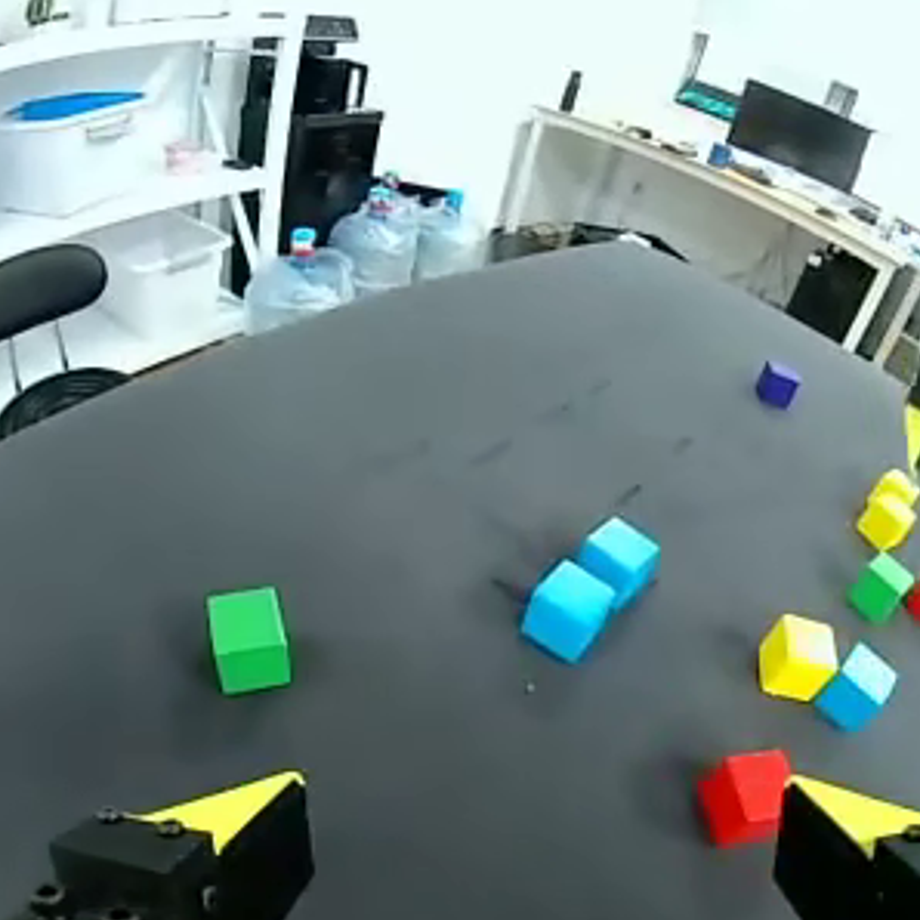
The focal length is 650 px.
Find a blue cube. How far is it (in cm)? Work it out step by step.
Location: (569, 603)
Edges: (542, 648), (590, 576)
Size in the image = sqrt((590 - 542)^2 + (648 - 576)^2) = 87 px
True size: about 4.0 cm
Depth = focal length * true size / size in the image = 650 * 4.0 / 87 = 29.9 cm
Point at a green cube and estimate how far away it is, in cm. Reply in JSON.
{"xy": [248, 628], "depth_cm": 24.0}
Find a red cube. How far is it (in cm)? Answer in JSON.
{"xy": [742, 794], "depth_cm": 24.0}
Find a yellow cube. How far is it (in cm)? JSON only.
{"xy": [798, 656], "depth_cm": 30.2}
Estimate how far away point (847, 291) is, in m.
2.156
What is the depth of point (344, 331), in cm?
48.0
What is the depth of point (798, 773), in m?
0.287
